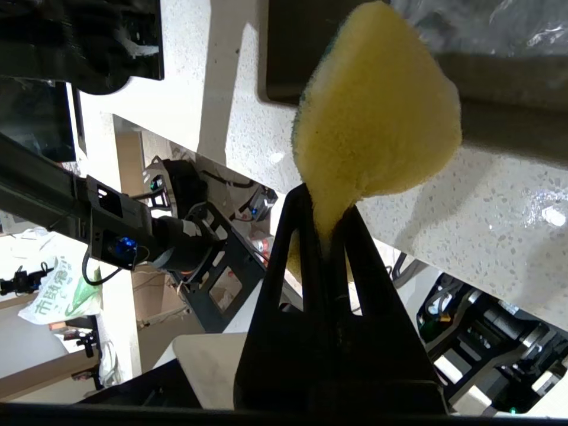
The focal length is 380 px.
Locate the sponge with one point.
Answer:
[376,112]

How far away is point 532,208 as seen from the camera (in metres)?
0.24

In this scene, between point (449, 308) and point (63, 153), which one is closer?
point (449, 308)

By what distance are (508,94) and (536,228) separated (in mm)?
240

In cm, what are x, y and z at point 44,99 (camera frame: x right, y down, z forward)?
(-75.2, -35.8, 118.9)

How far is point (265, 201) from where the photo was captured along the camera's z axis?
2.01 m

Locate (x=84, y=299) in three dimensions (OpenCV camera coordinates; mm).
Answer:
(-829, 358, 1578)

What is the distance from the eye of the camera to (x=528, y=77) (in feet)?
1.31

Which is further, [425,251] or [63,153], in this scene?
[63,153]

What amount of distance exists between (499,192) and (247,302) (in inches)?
15.76

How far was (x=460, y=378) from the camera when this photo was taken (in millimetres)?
841

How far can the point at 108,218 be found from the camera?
0.50 m

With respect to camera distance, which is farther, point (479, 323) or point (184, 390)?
point (479, 323)

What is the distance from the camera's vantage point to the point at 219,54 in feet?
1.70

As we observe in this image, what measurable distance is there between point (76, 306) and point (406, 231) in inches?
63.58

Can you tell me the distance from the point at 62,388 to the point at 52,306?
2.18m

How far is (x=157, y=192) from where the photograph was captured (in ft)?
8.44

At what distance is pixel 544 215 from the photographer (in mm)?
236
